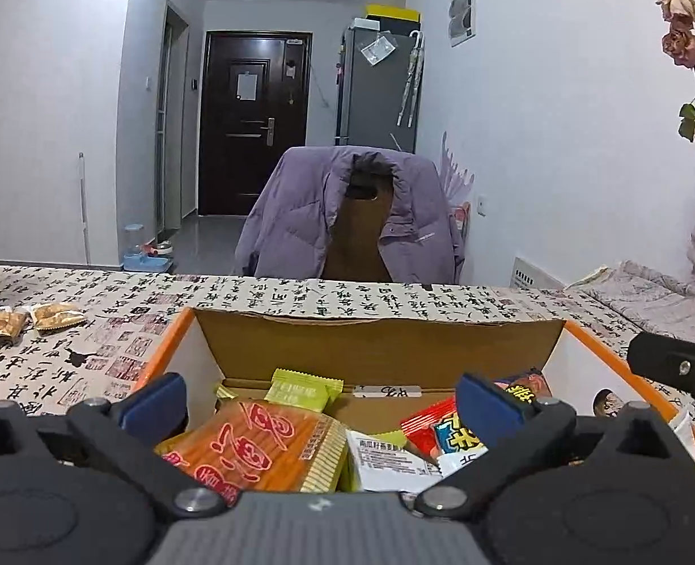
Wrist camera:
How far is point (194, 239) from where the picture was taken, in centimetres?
352.4
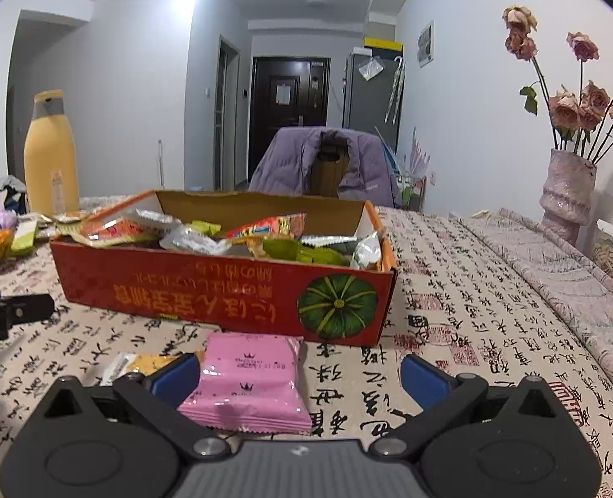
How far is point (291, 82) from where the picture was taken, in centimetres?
426.2
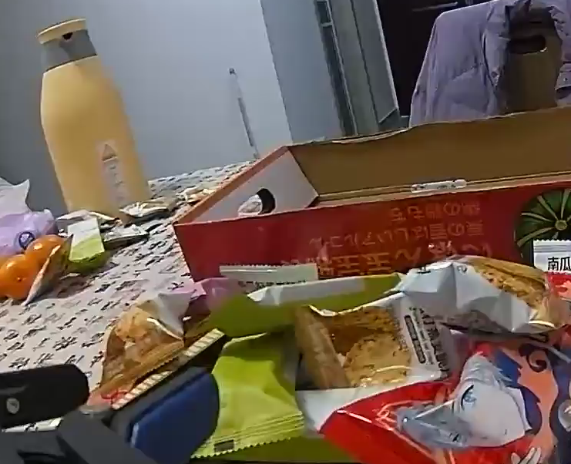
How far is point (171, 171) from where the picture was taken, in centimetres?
341.4
